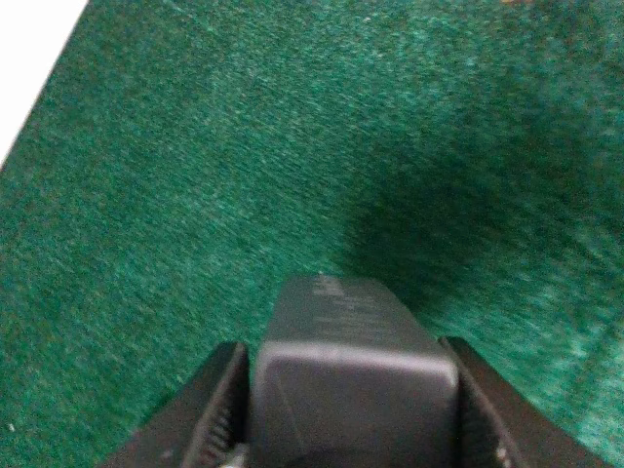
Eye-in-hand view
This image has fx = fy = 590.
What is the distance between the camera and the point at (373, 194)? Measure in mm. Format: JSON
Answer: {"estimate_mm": 279}
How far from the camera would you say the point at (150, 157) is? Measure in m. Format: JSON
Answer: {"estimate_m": 0.285}
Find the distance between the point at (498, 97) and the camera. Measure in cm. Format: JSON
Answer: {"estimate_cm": 27.5}
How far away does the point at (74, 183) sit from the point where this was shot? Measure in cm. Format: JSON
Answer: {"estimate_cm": 28.7}
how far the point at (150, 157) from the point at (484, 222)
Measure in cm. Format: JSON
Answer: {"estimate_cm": 16.0}
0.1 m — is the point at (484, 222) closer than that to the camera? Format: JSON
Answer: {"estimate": false}
